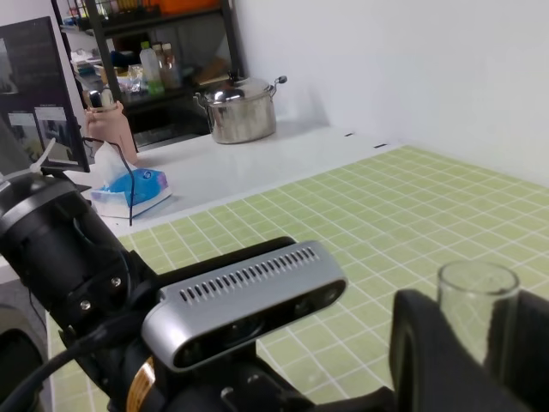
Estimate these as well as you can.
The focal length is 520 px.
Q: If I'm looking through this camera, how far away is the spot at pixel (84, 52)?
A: About 2596 mm.
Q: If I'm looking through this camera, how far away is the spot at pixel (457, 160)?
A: About 1052 mm.
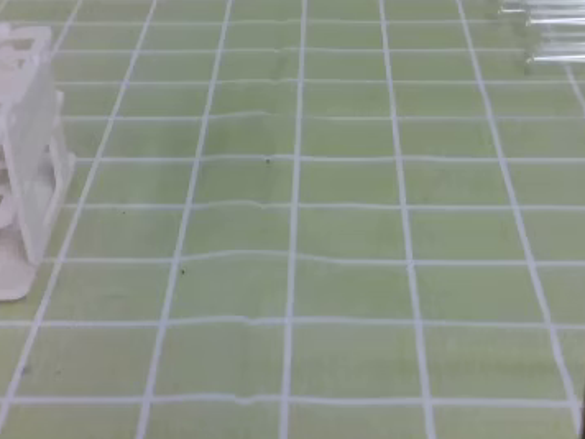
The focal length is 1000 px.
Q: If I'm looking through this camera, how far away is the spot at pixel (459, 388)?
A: About 348 mm.
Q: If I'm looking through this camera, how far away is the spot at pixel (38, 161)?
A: About 400 mm.
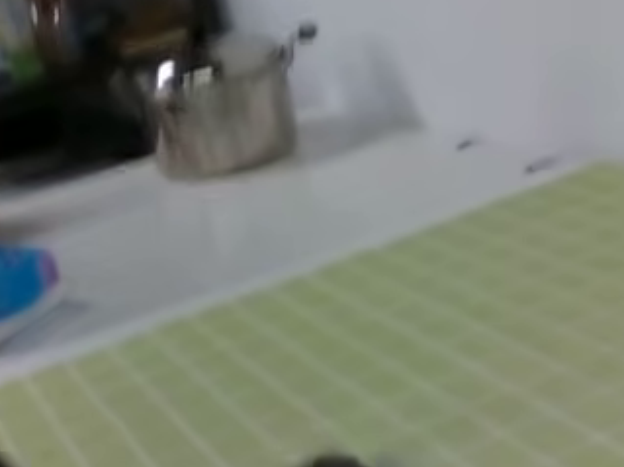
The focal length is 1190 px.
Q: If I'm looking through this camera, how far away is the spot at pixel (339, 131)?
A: About 1535 mm.
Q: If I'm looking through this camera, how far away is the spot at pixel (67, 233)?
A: About 1347 mm.
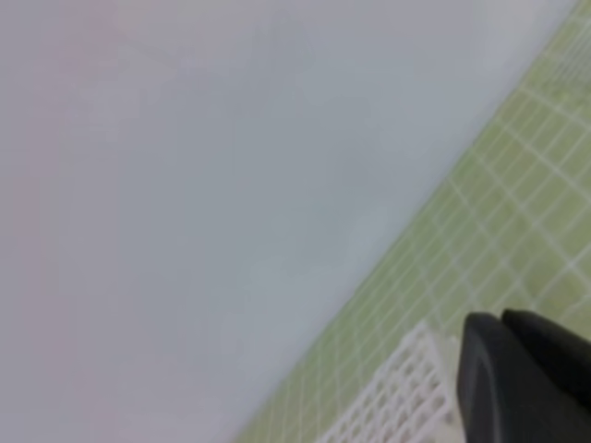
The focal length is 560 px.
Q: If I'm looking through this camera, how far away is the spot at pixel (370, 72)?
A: About 730 mm.
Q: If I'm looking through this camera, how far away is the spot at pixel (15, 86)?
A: About 700 mm.
